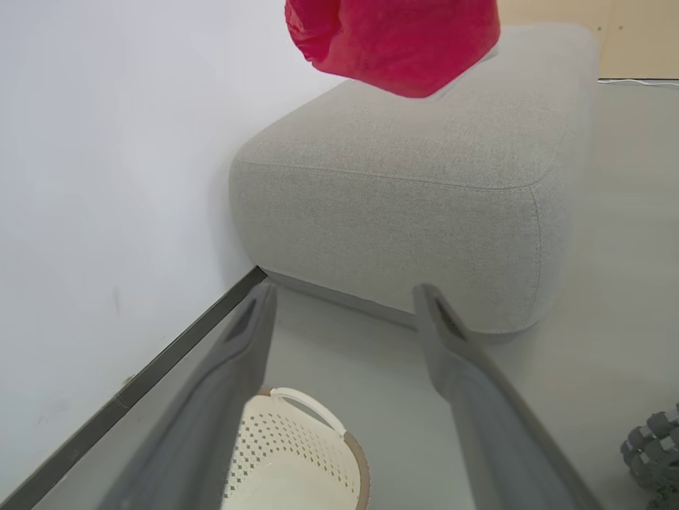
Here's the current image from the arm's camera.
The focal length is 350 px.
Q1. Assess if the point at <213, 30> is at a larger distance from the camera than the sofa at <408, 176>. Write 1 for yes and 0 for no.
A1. 1

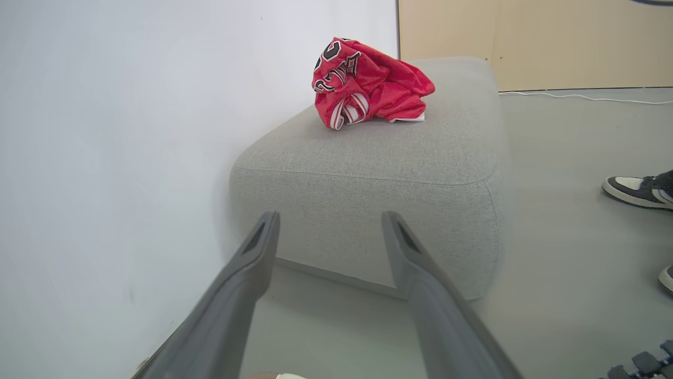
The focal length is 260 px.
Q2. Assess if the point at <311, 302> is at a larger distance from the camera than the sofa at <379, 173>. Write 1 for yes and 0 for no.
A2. 1

